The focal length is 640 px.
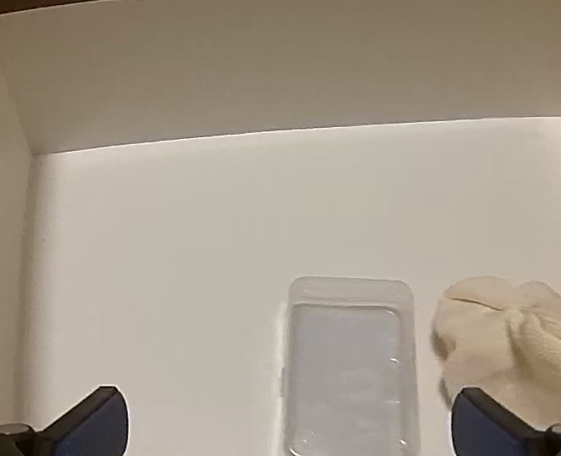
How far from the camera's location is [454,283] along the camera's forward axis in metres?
0.315

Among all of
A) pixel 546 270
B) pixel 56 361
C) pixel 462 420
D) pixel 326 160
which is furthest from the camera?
pixel 326 160

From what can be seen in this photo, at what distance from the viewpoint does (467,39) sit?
12.46 inches

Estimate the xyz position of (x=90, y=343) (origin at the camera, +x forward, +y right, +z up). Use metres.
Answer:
(0.291, -0.091, -0.054)

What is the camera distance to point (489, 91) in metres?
0.354

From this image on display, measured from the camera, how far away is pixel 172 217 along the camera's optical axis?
0.330 meters

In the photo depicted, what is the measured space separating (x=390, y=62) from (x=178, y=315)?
0.170 metres

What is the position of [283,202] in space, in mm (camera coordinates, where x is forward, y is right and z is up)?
(337, 1, 14)

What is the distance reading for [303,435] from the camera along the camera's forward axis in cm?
27.0

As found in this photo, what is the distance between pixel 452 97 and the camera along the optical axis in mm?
355

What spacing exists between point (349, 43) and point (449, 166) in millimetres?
96

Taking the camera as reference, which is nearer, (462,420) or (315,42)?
(462,420)

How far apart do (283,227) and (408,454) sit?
0.431 ft

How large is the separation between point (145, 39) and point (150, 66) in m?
0.018

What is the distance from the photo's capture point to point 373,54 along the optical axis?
12.59 inches

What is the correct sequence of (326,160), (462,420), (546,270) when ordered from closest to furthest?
1. (462,420)
2. (546,270)
3. (326,160)

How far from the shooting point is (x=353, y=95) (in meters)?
0.344

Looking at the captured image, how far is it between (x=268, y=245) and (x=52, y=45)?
0.146 metres

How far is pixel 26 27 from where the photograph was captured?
27.0cm

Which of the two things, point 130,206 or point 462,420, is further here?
point 130,206

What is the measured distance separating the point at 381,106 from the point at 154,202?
0.450 ft

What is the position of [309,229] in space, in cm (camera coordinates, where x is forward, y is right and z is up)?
(32.9, 1.5, -0.1)

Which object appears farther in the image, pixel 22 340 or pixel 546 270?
pixel 546 270
